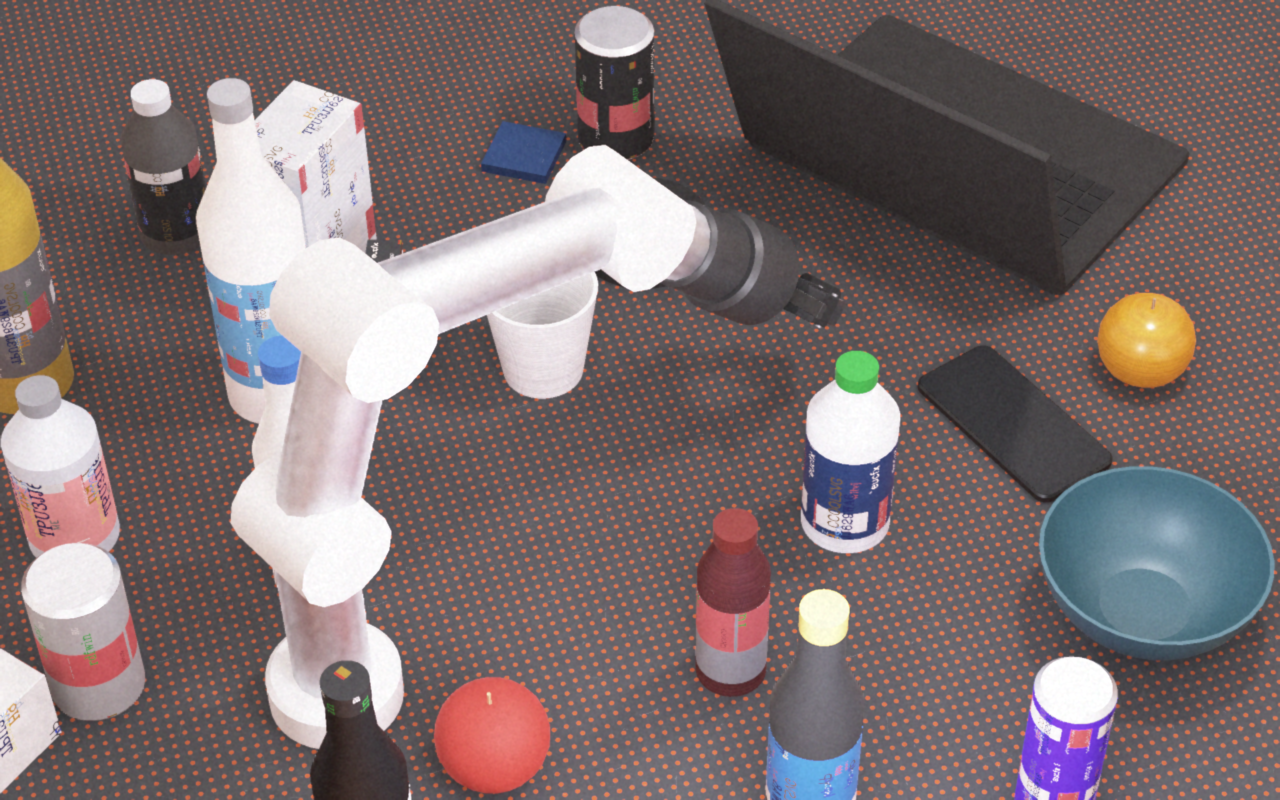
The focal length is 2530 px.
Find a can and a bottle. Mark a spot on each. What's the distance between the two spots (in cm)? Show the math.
Can: at (1067, 731), depth ≈ 160.9 cm
Bottle: at (816, 710), depth ≈ 157.4 cm
Difference in the image plane ≈ 16.3 cm
Depth difference = 160.9 - 157.4 = 3.5 cm
Straight-line distance = √(difference in the image plane² + depth difference²) = √(16.3² + 3.5²) = 16.7 cm
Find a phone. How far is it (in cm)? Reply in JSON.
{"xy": [1014, 423], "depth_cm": 194.5}
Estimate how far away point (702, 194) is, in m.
2.140
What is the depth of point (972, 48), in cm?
227.3
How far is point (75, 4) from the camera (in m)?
2.326
